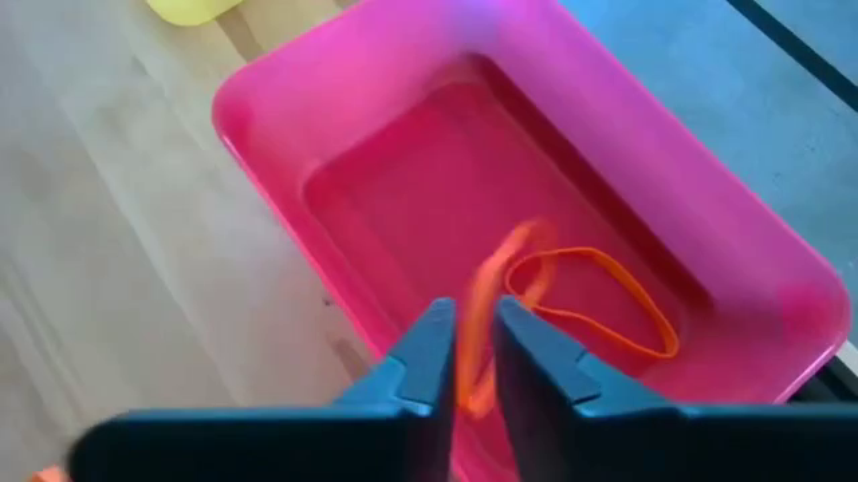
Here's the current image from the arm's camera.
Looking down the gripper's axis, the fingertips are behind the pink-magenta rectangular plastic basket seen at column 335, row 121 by 10.1 centimeters.
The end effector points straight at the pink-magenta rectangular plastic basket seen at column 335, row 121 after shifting 5.5 centimeters to the left and 3.8 centimeters up.
